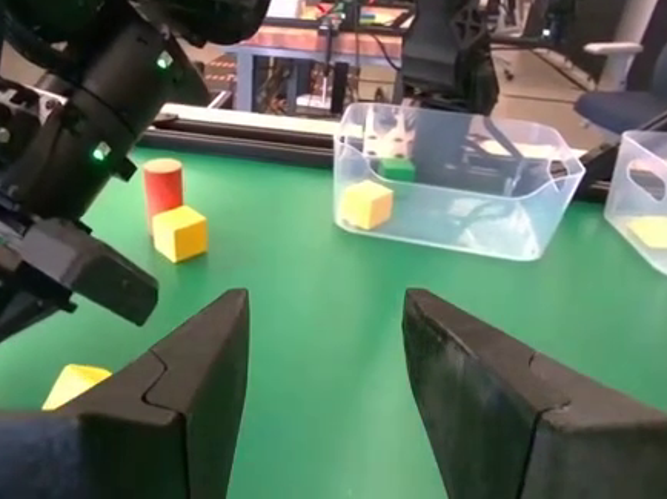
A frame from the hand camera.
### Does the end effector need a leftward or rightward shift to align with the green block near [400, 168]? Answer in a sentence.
To grasp the green block near [400, 168], the jaws have to slide right.

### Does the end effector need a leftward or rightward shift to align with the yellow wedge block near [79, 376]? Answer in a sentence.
To grasp the yellow wedge block near [79, 376], the jaws have to slide left.

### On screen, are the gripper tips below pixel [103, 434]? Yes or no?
No.

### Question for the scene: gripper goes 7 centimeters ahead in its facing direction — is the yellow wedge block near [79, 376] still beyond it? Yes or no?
yes

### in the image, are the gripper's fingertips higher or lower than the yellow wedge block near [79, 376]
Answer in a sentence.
In the image, the gripper's fingertips appear higher than the yellow wedge block near [79, 376].

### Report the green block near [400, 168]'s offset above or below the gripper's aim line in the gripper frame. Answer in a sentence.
The TCP, moving up or down in the gripper's frame to center on the green block near [400, 168], needs to go 5.8 centimeters down.

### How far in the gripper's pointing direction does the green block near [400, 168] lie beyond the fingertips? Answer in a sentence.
Counting only the direction the gripper points, the green block near [400, 168] is ahead of the jaw tips by 38.7 centimeters.

